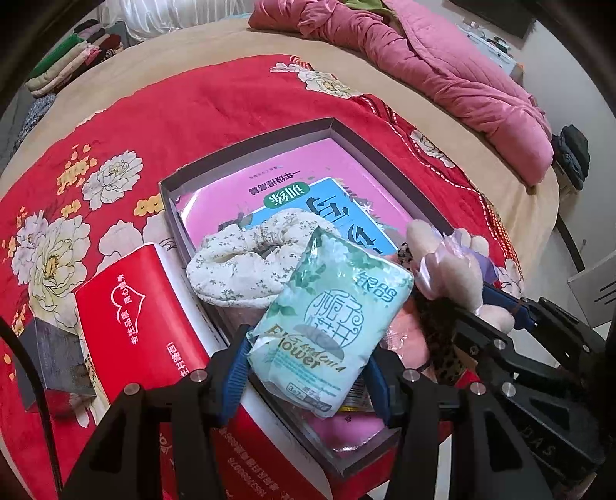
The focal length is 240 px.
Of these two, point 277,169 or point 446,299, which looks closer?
point 446,299

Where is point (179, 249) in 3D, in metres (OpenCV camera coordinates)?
(-0.101, -0.016, 0.171)

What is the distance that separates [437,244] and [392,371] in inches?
2.87

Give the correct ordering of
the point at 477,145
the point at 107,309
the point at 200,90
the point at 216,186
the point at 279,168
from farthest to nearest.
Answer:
the point at 477,145, the point at 200,90, the point at 279,168, the point at 216,186, the point at 107,309

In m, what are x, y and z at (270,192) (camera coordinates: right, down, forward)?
(-0.036, -0.078, 0.231)

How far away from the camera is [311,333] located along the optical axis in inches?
3.70

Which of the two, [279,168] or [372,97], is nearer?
[279,168]

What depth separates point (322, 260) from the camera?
102 millimetres

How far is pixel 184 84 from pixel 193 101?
0.292 feet

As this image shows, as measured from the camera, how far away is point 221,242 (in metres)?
0.14

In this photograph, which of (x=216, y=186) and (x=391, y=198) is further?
(x=391, y=198)

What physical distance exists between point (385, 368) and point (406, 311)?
5.9 cm

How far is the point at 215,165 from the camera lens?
0.724 ft

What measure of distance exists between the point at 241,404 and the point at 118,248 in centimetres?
20.6

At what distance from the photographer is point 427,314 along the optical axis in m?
0.13

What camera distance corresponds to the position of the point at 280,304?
0.10 m

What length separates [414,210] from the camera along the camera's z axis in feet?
0.78

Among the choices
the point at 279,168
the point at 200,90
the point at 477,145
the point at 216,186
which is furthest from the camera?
the point at 477,145

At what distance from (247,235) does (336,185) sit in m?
0.13

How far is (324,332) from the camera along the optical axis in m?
0.09

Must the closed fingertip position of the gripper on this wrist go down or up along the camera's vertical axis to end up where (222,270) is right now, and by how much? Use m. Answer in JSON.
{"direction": "up", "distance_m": 0.034}

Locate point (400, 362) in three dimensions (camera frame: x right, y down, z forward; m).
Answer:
(0.038, 0.038, 0.085)

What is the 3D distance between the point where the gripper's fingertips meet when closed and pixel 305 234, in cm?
6.3

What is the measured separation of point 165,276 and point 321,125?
0.26 metres

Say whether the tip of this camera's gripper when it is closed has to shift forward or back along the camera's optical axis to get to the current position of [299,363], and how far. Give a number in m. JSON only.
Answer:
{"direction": "back", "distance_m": 0.039}

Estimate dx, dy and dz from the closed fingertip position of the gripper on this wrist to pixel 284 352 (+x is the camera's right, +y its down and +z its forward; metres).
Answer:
(-0.009, 0.000, -0.036)

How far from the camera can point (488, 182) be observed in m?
0.31
